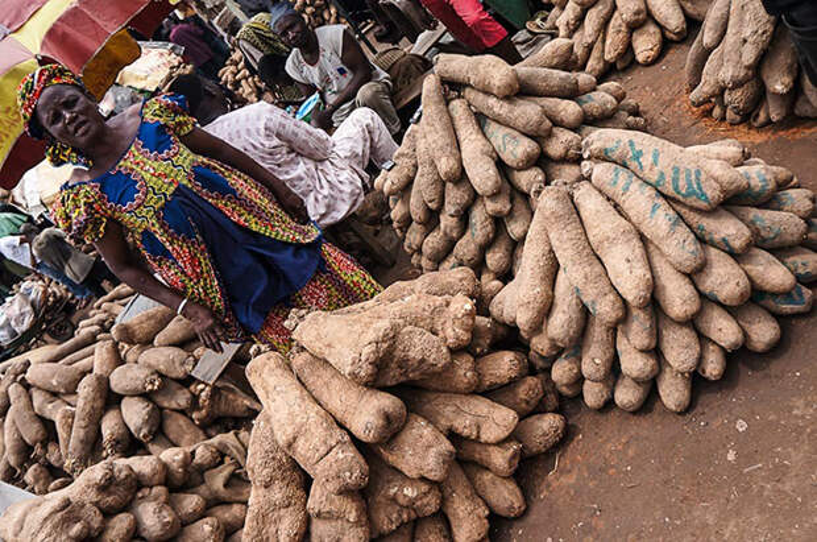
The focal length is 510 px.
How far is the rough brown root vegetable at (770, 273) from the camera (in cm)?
215.4
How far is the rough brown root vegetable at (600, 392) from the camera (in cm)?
246.7
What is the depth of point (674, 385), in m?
2.244
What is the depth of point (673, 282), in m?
2.164
